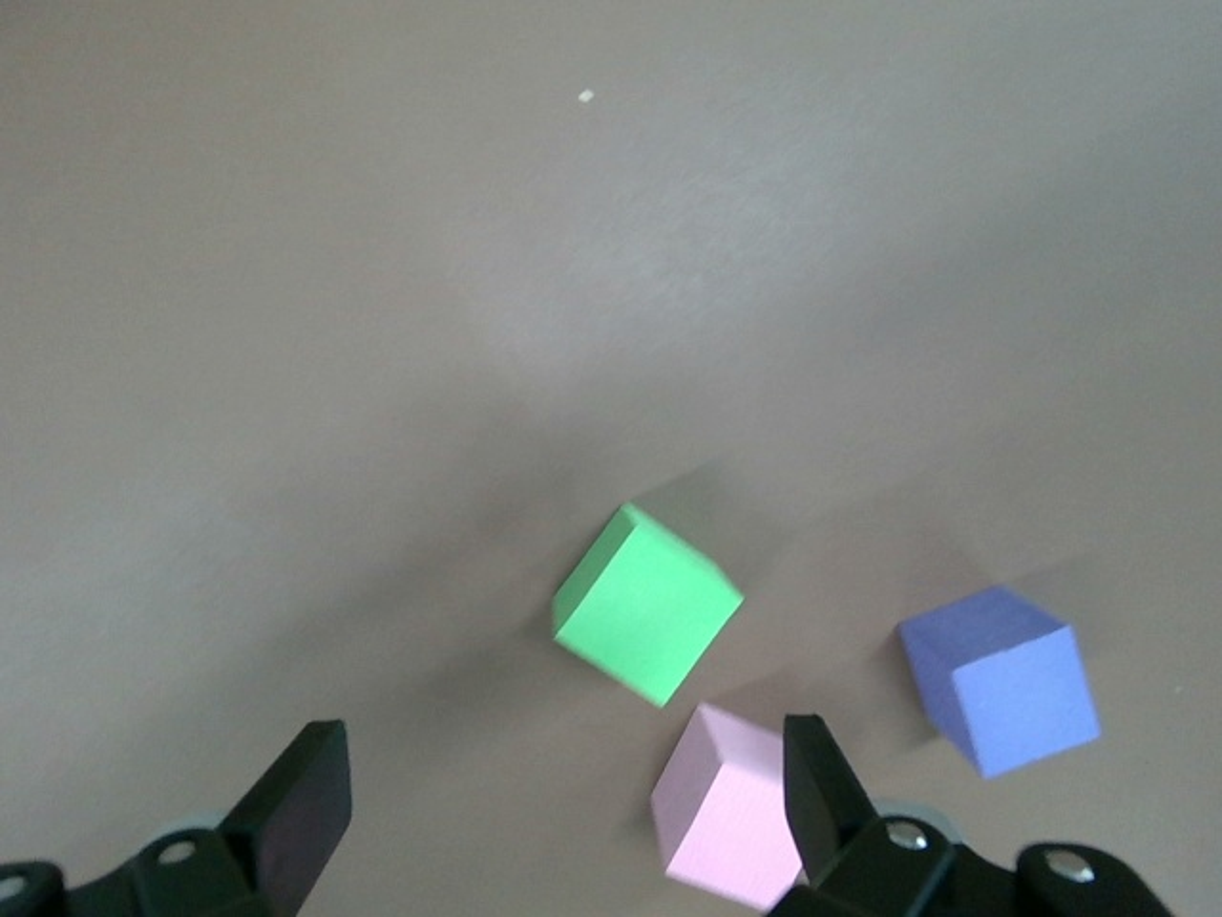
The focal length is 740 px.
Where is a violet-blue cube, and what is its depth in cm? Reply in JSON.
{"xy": [999, 673], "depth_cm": 34.2}
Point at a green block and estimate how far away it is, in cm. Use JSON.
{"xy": [642, 606], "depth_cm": 32.9}
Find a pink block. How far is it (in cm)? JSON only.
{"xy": [718, 793], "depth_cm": 34.1}
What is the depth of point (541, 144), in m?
0.352
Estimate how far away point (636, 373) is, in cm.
37.1
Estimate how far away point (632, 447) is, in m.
0.377
